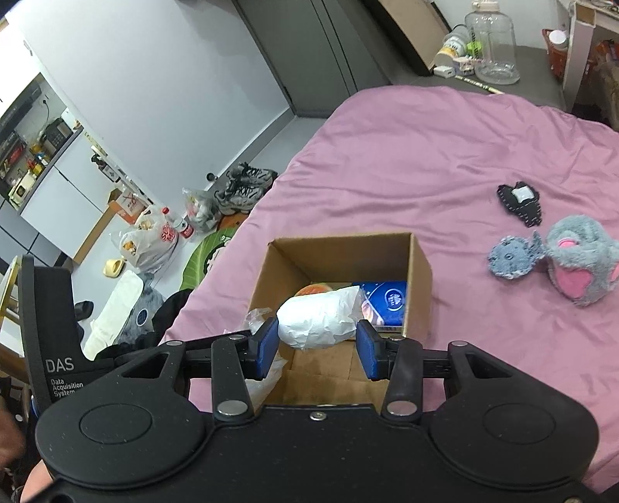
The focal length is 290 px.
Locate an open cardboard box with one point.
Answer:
[419,266]

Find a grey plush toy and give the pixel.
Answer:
(576, 262)

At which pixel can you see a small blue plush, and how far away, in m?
(510, 257), 0.243 m

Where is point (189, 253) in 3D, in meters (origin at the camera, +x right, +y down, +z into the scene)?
(-0.581, -0.005, 1.225)

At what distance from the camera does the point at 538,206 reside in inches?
10.79

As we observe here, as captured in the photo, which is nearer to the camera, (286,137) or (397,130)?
(397,130)

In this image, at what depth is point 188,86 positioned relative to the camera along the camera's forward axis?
3.476 ft

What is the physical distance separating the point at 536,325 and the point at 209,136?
4.666ft

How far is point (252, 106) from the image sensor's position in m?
1.359

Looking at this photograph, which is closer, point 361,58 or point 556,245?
point 556,245

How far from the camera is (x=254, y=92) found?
132.6cm

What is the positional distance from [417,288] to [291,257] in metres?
0.148

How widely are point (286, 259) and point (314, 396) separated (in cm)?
15.1

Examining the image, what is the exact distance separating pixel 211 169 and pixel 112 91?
64.8 cm

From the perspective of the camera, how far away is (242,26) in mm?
1090

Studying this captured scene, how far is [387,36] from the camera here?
0.551 meters

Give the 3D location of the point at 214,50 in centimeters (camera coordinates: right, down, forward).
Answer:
(-49.3, -97.3, 105.8)

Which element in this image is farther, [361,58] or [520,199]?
[361,58]

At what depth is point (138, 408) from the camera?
49 millimetres

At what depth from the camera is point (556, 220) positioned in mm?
259

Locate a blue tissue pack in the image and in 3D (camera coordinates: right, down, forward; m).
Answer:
[389, 303], at (0.069, 0.047, 0.272)
